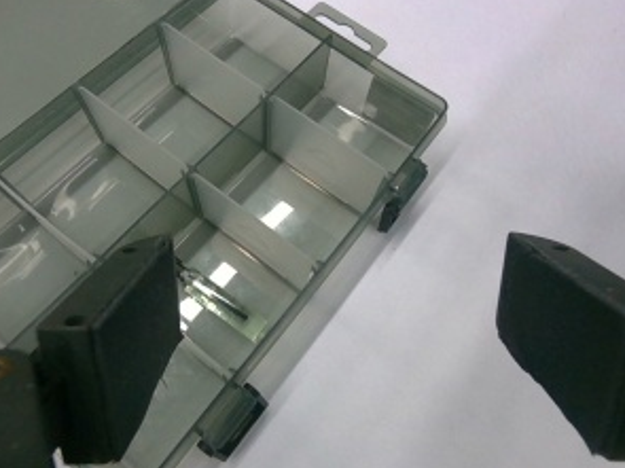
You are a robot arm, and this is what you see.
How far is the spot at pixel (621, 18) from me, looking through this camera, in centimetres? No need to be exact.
29 cm
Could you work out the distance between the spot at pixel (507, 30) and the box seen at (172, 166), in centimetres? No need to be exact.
22 cm
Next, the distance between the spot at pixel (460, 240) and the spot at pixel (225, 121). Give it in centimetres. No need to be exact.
13 cm
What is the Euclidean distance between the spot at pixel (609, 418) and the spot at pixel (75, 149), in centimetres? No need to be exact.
23 cm
